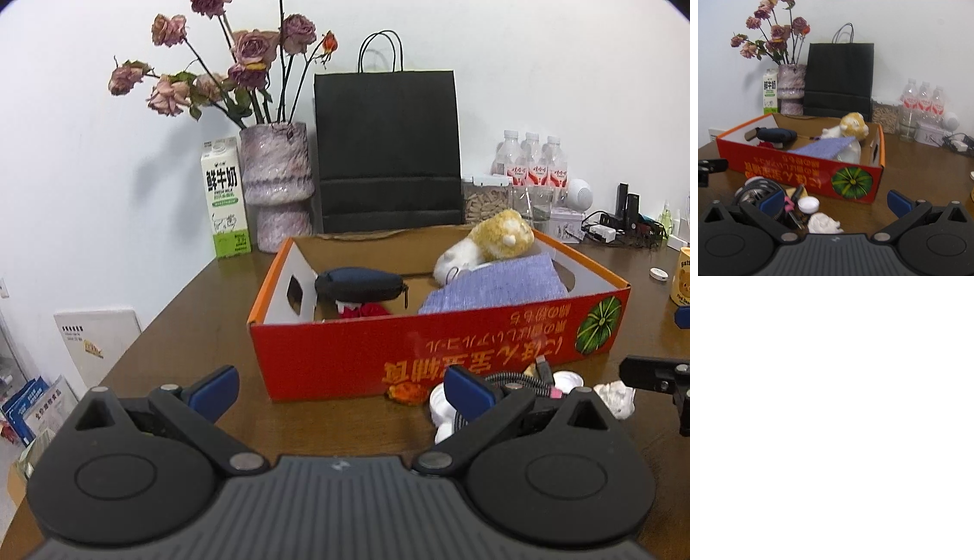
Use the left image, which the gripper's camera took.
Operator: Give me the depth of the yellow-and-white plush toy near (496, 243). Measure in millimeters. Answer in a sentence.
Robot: The distance between the lens and the yellow-and-white plush toy near (496, 243) is 333 mm.
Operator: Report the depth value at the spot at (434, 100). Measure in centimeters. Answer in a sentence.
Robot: From the lens, the spot at (434, 100) is about 48.1 cm away.
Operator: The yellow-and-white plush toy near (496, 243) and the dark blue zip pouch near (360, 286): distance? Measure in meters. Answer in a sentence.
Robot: Measured in 3D, the distance from the yellow-and-white plush toy near (496, 243) to the dark blue zip pouch near (360, 286) is 0.171 m.
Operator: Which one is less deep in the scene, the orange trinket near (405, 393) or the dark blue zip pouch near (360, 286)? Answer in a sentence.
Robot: The orange trinket near (405, 393) and the dark blue zip pouch near (360, 286) differ in depth, and the closer of them is the orange trinket.
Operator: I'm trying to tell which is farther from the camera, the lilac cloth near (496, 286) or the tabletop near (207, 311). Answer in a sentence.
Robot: Between the lilac cloth near (496, 286) and the tabletop near (207, 311), the object deeper in the scene is the tabletop.
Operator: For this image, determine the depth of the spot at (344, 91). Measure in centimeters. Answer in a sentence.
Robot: The distance between the lens and the spot at (344, 91) is 49.0 cm.
